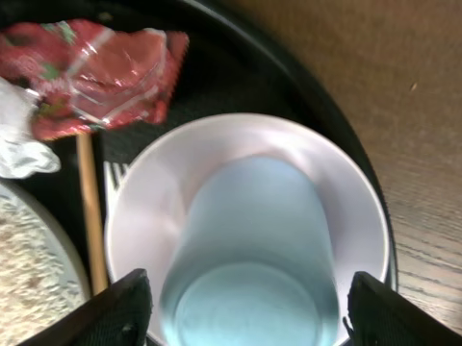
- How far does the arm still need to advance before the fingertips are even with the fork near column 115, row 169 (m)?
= 0.089
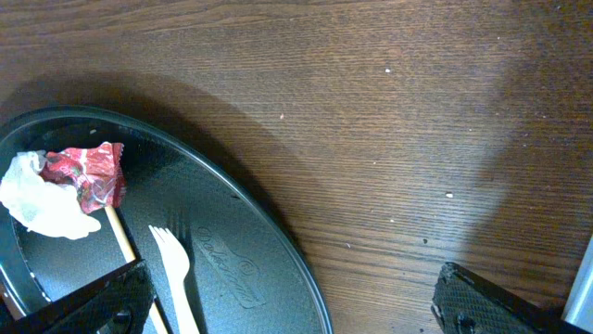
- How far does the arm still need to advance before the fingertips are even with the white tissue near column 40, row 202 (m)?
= 0.133
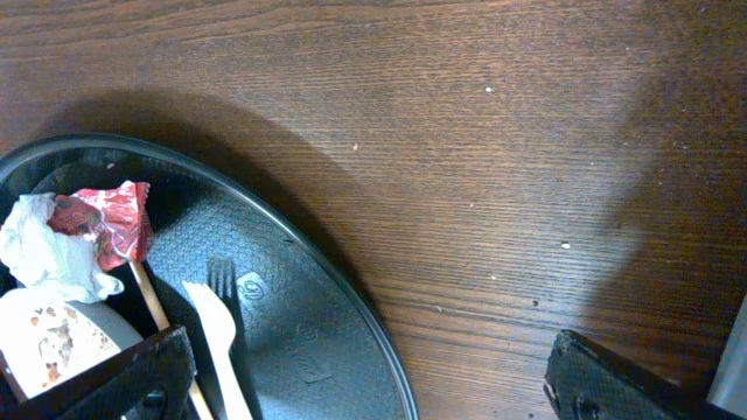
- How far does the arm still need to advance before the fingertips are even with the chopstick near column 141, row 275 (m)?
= 0.141
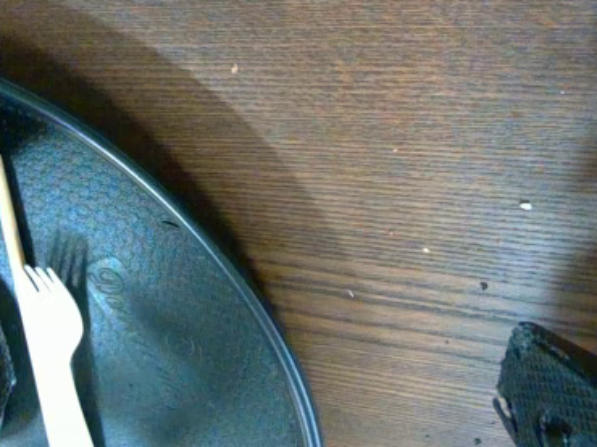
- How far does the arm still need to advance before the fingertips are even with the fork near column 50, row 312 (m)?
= 0.125
